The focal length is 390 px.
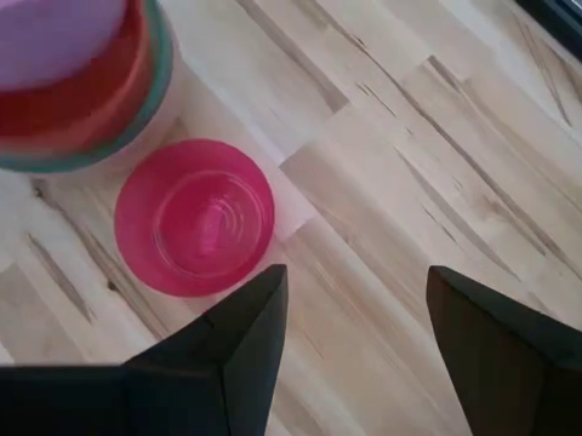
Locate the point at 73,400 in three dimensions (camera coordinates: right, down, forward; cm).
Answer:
(-1.9, 1.6, 3.5)

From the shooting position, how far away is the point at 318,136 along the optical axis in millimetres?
343

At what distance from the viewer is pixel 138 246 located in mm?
311

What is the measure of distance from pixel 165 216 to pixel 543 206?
1.042ft

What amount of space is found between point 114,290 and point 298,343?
0.16m

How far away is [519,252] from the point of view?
31.1cm

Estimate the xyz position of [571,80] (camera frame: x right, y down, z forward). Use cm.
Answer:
(25.3, -12.4, 33.3)

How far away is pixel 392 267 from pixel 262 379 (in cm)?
25.5

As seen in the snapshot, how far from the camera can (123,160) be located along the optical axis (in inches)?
12.79

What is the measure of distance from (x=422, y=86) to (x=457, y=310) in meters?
0.30

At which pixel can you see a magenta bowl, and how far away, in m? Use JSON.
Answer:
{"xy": [193, 216], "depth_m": 0.337}

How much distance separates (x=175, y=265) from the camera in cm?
32.6

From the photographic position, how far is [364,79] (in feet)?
1.15

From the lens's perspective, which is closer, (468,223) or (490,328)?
(490,328)

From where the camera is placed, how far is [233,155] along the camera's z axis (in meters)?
0.33

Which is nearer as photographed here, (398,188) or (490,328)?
(490,328)

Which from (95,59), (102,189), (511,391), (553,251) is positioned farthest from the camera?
(102,189)

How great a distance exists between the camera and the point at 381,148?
1.105 feet
